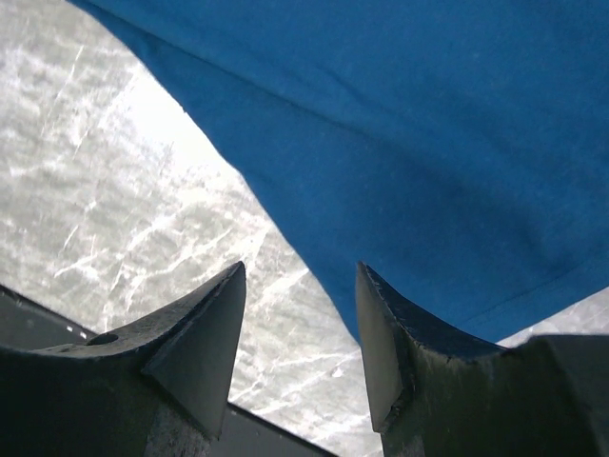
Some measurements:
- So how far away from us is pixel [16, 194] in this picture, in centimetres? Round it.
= 25
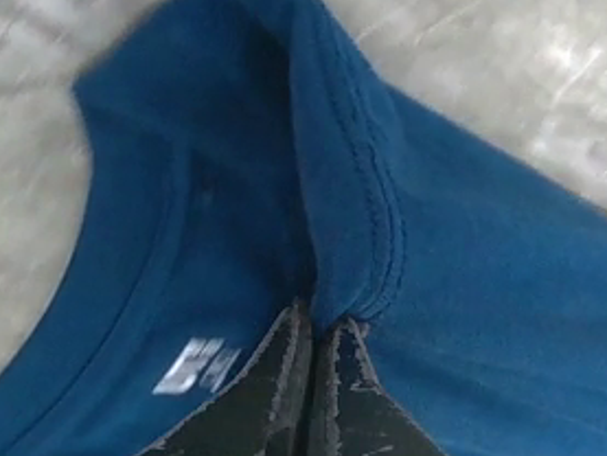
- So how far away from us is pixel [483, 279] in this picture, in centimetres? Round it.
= 25
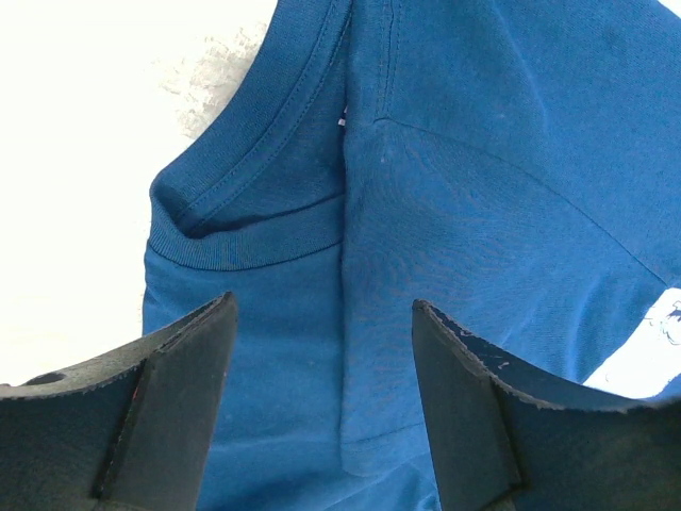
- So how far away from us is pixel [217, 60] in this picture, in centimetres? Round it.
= 16
